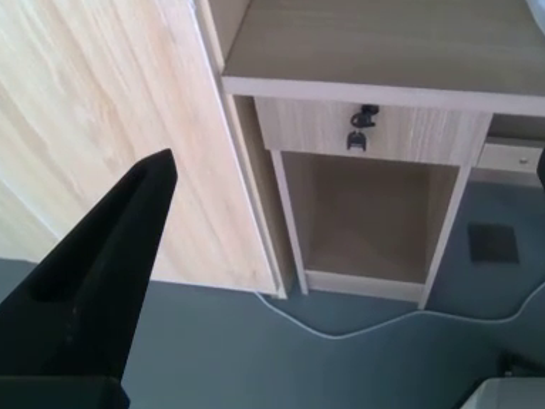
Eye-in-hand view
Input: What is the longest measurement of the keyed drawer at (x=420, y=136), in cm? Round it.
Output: 28 cm
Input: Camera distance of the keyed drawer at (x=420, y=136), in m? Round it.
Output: 0.61 m
